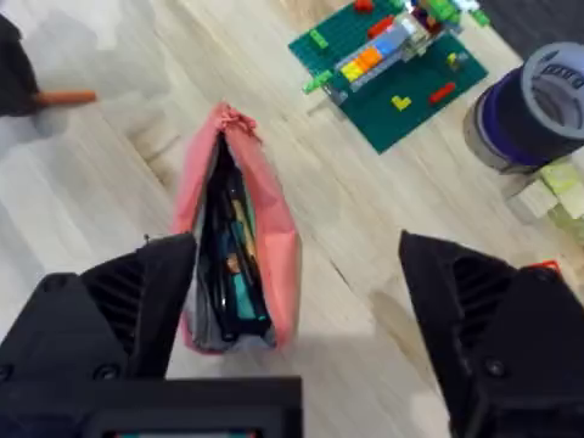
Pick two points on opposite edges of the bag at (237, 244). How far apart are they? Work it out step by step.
Actual size ~ 20.8 cm
Edges: (226, 103), (245, 342)
Size in pixels = sqrt((245 - 226)**2 + (342 - 103)**2) = 240 px
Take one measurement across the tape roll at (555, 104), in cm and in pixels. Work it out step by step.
Actual size ~ 8.9 cm
Edges: (527, 61), (575, 150)
Size in pixels = sqrt((575 - 527)**2 + (150 - 61)**2) = 101 px
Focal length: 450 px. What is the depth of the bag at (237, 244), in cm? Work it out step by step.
Distance from the camera = focal length * actual size / size in pixels = 450 * 20.8 / 240 = 39.0 cm
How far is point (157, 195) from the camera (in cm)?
45.1
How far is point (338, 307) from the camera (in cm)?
43.1
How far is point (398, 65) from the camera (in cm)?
48.8
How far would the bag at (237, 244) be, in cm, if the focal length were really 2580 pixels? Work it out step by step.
Distance from the camera = focal length * actual size / size in pixels = 2580 * 20.8 / 240 = 223.6 cm
